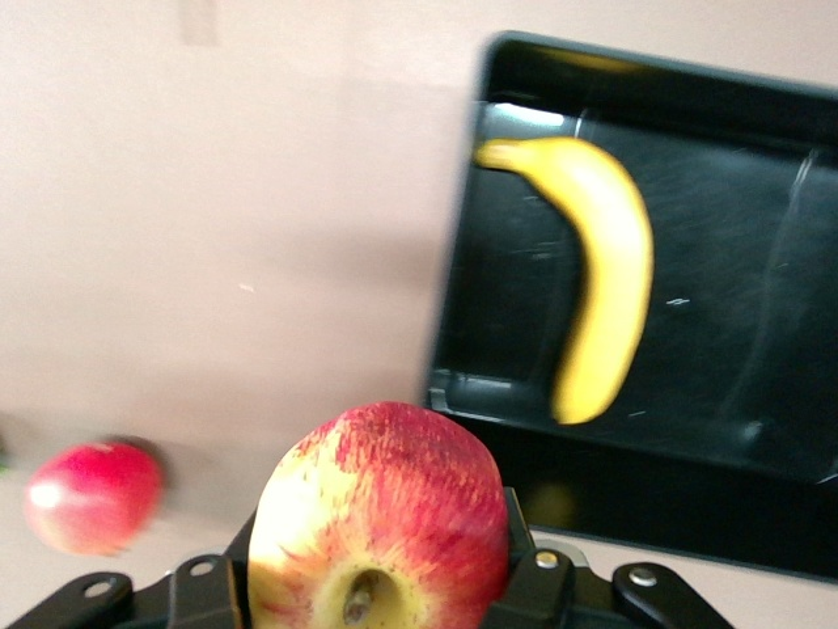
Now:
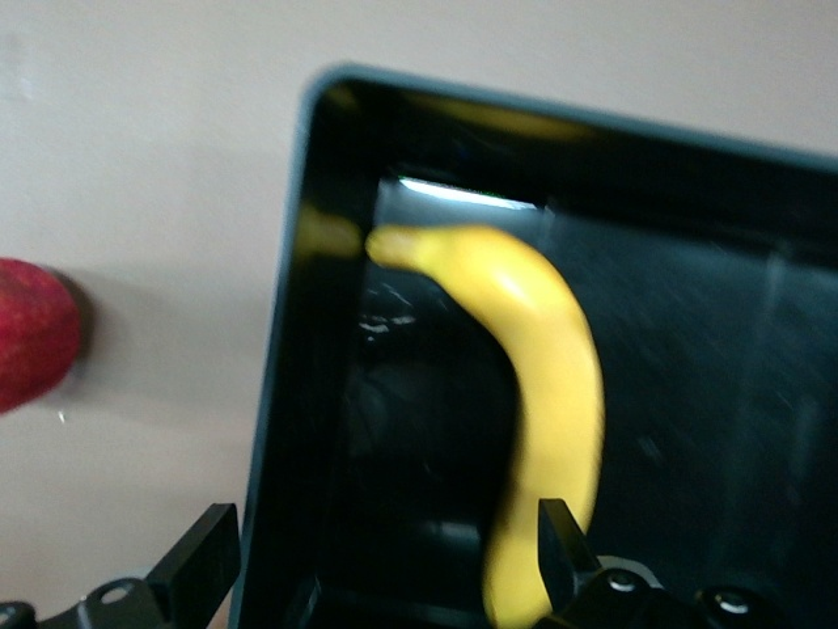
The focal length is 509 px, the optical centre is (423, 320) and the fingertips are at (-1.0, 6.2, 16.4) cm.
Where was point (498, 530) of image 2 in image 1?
[571, 353]
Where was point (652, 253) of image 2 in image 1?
[690, 156]
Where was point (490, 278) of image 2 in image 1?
[577, 177]
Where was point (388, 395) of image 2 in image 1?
[492, 261]
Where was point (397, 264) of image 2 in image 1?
[498, 165]
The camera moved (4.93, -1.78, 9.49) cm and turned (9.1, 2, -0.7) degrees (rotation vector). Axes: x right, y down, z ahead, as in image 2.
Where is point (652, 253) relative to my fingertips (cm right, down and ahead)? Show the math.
Same point in image 1: (690, 156)
Lens distortion: small
With the camera's turn undone = (690, 156) rotated by (-9.1, -2, 0.7) degrees = (660, 247)
Shift in x = 660 − 652 = 8 px, too small to triangulate
Estimated depth ≈ 23.3 cm
Right of the camera = (x − centre x) × depth / focal length = (652 − 423) × 23.3 / 509 = 10.5 cm
Down from the camera = (y − centre y) × depth / focal length = (253 − 320) × 23.3 / 509 = -3.1 cm
From the fingertips = (right, down, depth) − fingertips = (10.5, -3.1, 23.3) − (-1.0, 6.2, 16.4) = (11.5, -9.3, 6.9) cm
Between the fingers? no
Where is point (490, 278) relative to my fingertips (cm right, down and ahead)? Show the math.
Same point in image 1: (577, 177)
Lens distortion: small
With the camera's turn undone = (577, 177) rotated by (-9.1, -2, 0.7) degrees = (555, 264)
Shift in x = 555 − 490 = 65 px
Pixels from centre = 555 − 423 = 132 px
Depth = (focal length × move right − pixels from centre × move ahead) / shift = (509 × 4.93 − 132 × 9.49) / 65 = (2509.37 − 1252.68) / 65 = 1256.69 / 65 = 19.3 cm
Right of the camera = (x − centre x) × depth / focal length = (490 − 423) × 19.3 / 509 = 2.5 cm
Down from the camera = (y − centre y) × depth / focal length = (278 − 320) × 19.3 / 509 = -1.6 cm
From the fingertips = (right, down, depth) − fingertips = (2.5, -1.6, 19.3) − (-1.0, 6.2, 16.4) = (3.5, -7.8, 2.9) cm
Between the fingers? no
